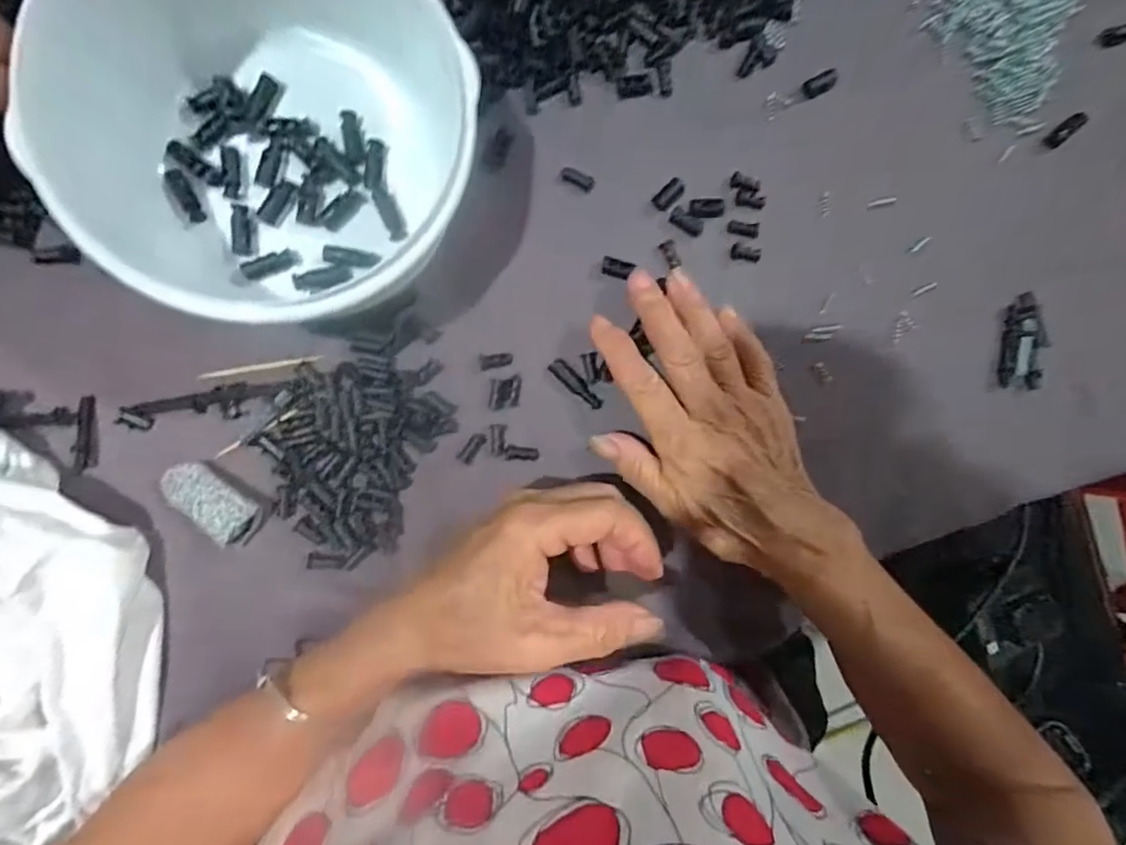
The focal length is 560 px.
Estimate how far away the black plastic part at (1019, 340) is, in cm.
33.8
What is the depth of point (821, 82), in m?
0.312
